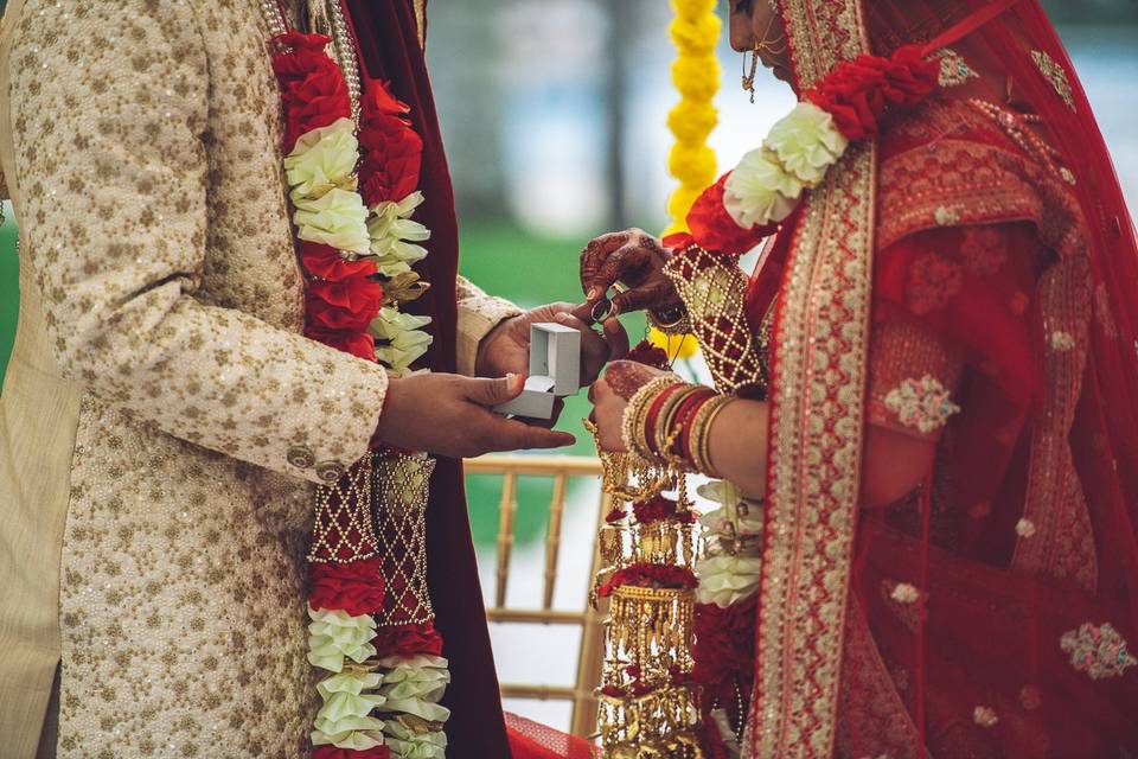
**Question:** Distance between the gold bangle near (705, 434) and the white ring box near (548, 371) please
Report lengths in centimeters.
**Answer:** It comes to 23.4 cm.

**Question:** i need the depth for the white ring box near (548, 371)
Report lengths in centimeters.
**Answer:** 181.0 cm.

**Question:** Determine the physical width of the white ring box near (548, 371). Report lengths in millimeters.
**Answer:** My estimate is 56 mm.

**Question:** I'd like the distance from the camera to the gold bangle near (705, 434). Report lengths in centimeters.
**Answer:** Maybe 164.2 cm.

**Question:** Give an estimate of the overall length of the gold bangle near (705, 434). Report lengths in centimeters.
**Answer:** My estimate is 6.9 cm.

